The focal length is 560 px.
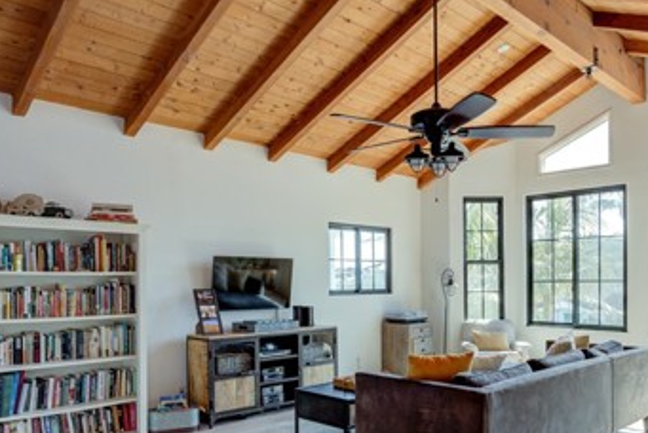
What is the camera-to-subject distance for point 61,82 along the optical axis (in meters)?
4.90

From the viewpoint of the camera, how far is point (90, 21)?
14.4ft

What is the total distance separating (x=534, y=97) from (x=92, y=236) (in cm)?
510

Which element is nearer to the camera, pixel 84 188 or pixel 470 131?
pixel 470 131

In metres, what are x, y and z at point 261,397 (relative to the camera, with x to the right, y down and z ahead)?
(-0.62, 1.84, 5.56)

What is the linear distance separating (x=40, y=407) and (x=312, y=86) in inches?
144

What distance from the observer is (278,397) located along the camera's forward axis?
5705 mm

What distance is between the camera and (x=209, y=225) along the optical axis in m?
5.98

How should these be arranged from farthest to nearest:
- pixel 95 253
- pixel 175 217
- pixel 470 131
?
pixel 175 217
pixel 95 253
pixel 470 131

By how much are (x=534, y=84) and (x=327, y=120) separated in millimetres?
2468

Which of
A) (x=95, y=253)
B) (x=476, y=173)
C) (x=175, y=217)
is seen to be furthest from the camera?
(x=476, y=173)

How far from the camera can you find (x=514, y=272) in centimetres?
738

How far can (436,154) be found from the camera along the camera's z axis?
12.3ft

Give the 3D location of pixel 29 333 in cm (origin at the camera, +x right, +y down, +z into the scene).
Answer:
(-230, 95, 463)

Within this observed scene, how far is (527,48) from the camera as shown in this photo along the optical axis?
5.82m

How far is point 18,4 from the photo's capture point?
13.7ft

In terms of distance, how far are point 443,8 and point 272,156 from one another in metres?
2.50

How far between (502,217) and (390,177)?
1.64 meters

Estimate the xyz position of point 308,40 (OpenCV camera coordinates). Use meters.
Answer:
(-0.09, -1.37, 4.67)

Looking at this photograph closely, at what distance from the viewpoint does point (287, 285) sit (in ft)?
20.5

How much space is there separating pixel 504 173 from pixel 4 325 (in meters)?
5.97

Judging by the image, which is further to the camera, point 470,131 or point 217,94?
point 217,94
